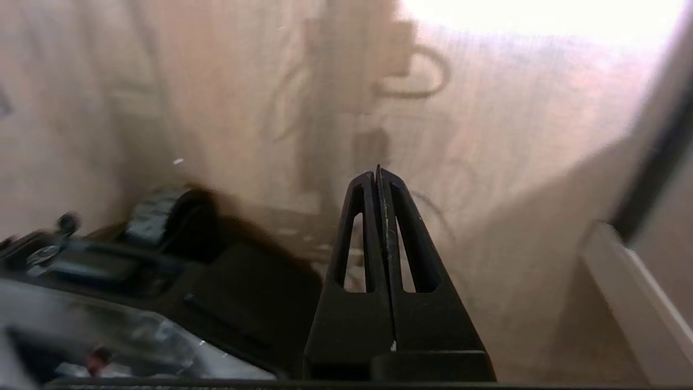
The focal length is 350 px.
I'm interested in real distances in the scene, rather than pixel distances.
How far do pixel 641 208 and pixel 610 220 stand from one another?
66 mm

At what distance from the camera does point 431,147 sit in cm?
45.0

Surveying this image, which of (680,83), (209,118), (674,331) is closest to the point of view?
(674,331)

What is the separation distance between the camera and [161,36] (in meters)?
0.436

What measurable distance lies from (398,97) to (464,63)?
0.083 meters

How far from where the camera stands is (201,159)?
524 millimetres

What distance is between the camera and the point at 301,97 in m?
0.446

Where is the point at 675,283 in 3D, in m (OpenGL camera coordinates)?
(0.326, -0.092, -0.330)

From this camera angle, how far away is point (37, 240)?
1.324 ft

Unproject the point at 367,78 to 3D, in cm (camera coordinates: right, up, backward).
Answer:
(2.8, 13.4, -41.9)

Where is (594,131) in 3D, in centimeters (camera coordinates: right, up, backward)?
(29.8, 6.9, -40.4)

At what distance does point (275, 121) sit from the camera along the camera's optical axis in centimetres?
46.9

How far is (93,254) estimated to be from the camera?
1.264 ft

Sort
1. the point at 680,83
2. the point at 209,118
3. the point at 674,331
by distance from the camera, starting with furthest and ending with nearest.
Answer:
the point at 209,118 → the point at 680,83 → the point at 674,331

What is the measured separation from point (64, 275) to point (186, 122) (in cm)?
24.0

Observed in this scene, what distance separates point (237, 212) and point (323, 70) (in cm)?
27.4

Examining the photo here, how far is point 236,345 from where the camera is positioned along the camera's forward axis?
1.191 ft

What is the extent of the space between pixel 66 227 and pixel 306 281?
0.334 meters

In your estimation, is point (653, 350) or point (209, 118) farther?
point (209, 118)

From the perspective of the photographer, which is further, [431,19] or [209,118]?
[209,118]

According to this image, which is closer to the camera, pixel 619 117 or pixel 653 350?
pixel 653 350

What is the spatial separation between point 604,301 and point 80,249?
73.8 cm

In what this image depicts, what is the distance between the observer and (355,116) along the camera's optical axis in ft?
1.465
